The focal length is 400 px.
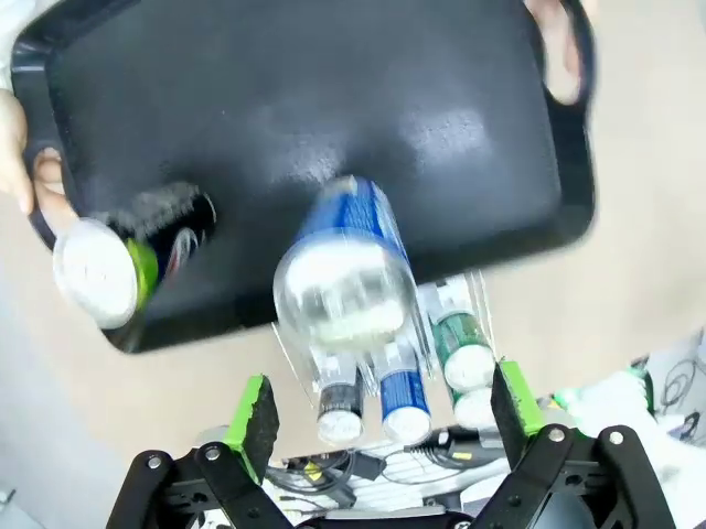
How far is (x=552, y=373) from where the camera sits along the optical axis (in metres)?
0.528

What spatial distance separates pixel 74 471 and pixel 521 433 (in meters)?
3.091

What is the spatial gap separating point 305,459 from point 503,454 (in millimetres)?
409

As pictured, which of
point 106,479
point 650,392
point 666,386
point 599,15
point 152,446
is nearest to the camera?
point 599,15

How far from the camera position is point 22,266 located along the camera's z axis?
0.489m

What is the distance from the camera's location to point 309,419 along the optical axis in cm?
56.2

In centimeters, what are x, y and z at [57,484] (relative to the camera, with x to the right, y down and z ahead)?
(-227.7, 166.4, 215.2)

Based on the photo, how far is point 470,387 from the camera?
36.4 centimetres

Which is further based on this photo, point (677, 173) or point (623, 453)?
point (677, 173)

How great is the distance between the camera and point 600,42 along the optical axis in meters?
0.364

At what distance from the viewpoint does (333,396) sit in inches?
16.80

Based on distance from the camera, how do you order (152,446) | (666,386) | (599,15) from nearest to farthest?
(599,15) → (152,446) → (666,386)

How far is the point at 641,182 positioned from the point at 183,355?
0.676m

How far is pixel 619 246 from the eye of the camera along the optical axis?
457 mm

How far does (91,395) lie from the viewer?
57.2cm

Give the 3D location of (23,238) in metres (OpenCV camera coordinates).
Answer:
(-0.512, -0.048, 0.472)

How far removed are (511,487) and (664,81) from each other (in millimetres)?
570

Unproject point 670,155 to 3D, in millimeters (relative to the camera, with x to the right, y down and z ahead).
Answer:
(435, -155, 409)

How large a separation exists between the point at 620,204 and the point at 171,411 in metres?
0.726

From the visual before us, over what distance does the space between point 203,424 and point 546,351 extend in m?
0.534

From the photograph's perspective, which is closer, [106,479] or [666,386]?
[666,386]

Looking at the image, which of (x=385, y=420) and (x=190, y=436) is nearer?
(x=385, y=420)

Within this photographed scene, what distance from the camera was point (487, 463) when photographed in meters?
0.770
